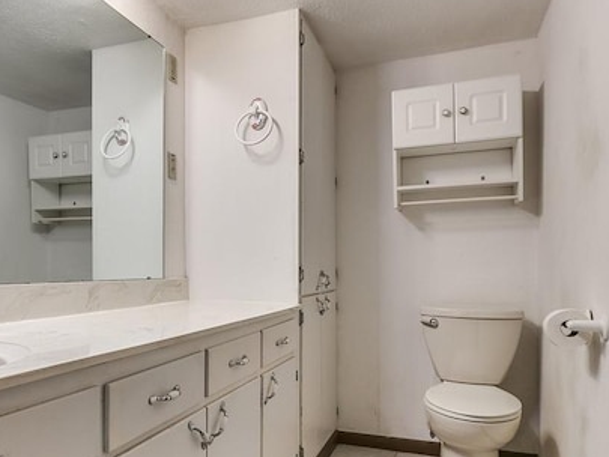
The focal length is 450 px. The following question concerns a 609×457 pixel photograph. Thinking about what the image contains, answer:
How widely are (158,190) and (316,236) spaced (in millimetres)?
783

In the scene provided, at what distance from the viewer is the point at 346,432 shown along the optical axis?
255 centimetres

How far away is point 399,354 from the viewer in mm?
2517

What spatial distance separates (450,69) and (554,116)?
71 cm

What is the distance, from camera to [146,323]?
4.17 ft

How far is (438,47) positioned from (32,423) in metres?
2.52

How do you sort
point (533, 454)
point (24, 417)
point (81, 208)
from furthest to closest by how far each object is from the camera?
point (533, 454), point (81, 208), point (24, 417)

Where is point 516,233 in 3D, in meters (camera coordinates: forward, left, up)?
(2.42, -1.07, -0.04)

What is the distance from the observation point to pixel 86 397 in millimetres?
778

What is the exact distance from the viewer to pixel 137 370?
0.92 metres

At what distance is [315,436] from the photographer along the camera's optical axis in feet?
6.98

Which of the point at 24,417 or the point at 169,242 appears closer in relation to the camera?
the point at 24,417

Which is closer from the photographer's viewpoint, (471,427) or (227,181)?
(471,427)

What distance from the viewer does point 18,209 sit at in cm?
132

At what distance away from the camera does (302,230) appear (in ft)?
6.62

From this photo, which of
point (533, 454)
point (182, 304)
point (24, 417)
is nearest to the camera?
point (24, 417)

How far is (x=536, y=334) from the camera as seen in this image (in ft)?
7.67

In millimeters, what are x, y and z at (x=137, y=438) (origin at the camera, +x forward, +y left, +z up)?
(903, 358, -450)

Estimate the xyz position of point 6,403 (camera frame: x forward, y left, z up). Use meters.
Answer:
(0.62, 0.45, -0.27)

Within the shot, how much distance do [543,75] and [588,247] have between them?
1.16m

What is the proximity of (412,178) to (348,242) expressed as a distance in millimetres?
499

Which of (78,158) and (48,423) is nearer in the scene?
(48,423)

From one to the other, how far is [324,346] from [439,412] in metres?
0.68
